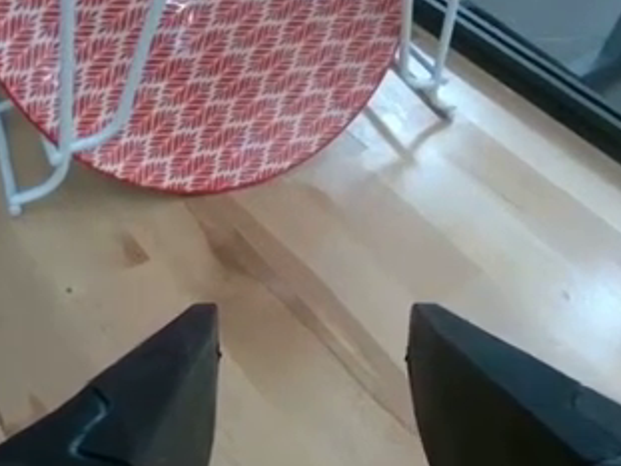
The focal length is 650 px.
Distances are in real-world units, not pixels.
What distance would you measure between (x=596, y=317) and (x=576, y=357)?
0.029 m

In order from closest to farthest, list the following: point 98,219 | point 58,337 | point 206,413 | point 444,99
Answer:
1. point 206,413
2. point 58,337
3. point 98,219
4. point 444,99

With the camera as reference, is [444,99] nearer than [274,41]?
No

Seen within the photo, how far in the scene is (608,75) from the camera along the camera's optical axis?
82.14 inches

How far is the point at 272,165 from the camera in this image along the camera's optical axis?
34.1 cm

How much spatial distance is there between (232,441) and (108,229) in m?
0.119

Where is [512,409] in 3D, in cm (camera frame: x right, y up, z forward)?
(2.2, -1.9, 7.4)

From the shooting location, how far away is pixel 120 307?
278 mm

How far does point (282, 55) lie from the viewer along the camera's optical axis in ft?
1.071

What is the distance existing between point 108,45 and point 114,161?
0.053 metres

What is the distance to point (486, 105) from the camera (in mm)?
422

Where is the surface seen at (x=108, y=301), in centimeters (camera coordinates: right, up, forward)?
(-8.7, -2.9, 27.9)

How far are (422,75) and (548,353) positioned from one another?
0.690 feet

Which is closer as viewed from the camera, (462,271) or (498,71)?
(462,271)

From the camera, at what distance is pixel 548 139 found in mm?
409

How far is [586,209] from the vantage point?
0.371 m

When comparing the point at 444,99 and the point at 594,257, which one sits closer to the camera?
the point at 594,257

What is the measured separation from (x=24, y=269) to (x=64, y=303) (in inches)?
1.04

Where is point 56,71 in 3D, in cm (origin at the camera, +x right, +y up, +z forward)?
(-10.9, 7.0, 27.5)

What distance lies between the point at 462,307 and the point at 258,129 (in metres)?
0.133

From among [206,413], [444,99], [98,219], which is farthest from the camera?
[444,99]

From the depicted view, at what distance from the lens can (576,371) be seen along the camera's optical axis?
0.296 m

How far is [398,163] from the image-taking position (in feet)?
1.216
